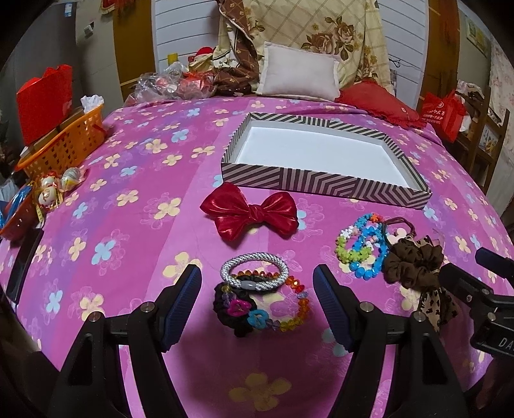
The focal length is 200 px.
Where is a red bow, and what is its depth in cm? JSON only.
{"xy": [227, 205], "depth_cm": 21.4}
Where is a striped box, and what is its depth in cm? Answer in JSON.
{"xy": [241, 174], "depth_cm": 25.4}
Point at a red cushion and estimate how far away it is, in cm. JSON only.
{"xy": [368, 96], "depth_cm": 62.4}
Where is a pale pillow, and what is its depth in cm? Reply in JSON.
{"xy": [293, 73], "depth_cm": 75.4}
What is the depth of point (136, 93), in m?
0.638
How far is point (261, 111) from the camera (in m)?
0.515
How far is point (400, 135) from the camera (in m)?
0.480
